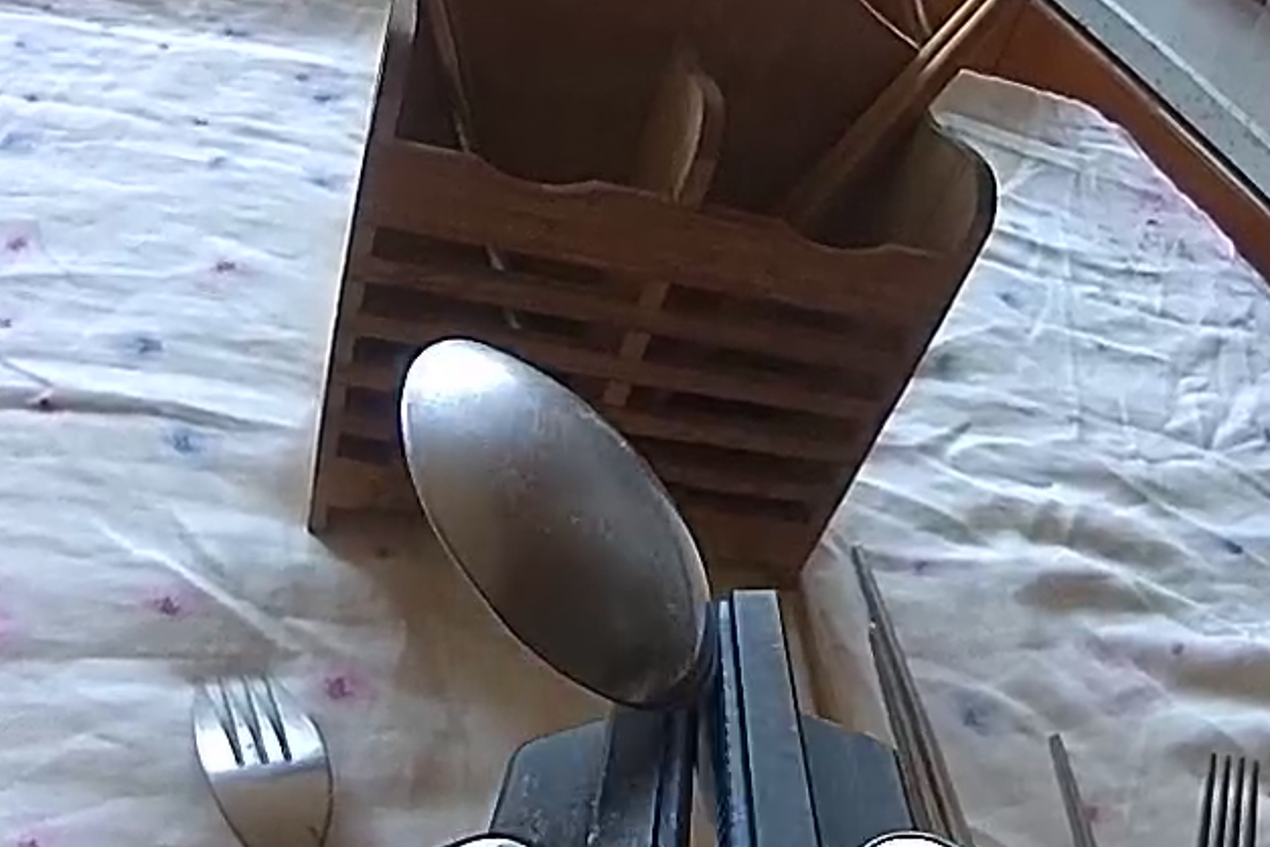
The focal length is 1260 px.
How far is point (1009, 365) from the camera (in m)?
0.50
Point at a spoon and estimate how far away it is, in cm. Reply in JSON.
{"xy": [549, 513], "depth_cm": 10.1}
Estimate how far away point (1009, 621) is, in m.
0.38
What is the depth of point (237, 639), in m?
0.28
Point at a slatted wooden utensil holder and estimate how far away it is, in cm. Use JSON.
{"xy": [752, 357], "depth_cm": 30.6}
